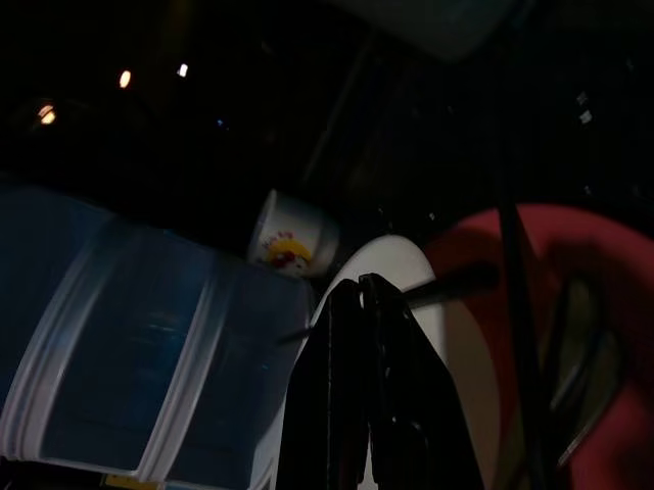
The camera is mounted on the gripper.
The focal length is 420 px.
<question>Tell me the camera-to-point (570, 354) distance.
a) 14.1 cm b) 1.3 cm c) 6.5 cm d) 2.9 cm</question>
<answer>a</answer>
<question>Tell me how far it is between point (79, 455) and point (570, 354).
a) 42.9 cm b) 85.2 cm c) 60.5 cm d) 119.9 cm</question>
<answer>a</answer>
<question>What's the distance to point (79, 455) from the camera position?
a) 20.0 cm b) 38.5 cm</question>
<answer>b</answer>
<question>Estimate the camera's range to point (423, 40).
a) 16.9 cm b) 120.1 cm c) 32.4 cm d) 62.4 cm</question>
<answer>c</answer>
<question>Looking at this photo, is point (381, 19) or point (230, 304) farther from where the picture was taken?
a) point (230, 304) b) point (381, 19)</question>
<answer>a</answer>
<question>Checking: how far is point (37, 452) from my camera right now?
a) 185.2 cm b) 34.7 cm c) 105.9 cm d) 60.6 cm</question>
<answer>b</answer>
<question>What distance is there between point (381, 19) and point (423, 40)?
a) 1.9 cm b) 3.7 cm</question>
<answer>b</answer>
